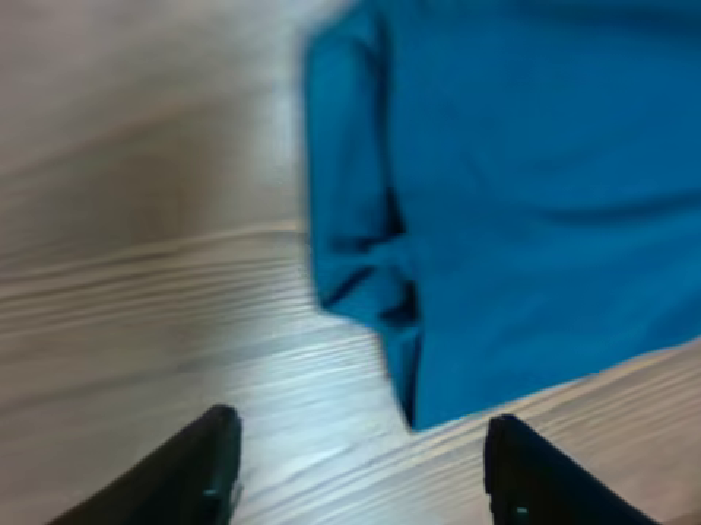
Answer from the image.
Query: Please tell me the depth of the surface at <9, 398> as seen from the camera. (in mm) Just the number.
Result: 275
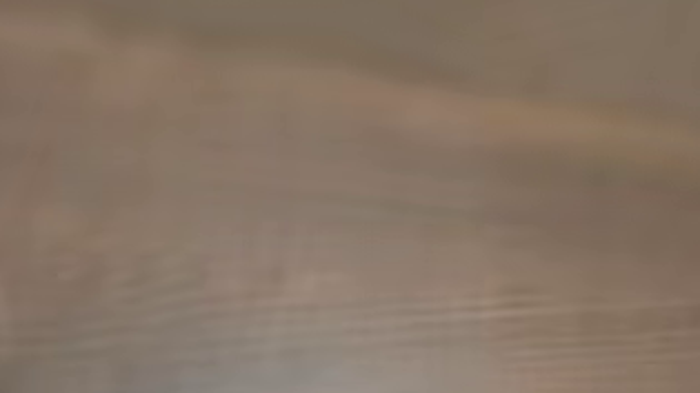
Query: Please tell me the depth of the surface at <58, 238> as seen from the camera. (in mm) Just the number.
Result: 457
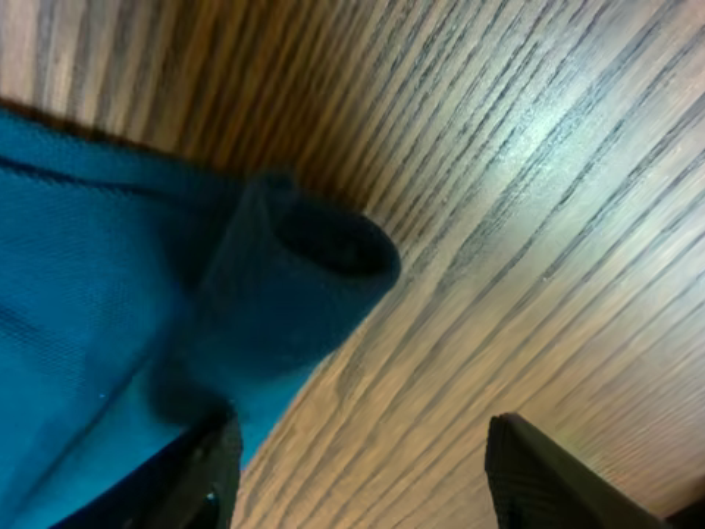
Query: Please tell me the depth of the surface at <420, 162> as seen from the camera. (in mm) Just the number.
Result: 95
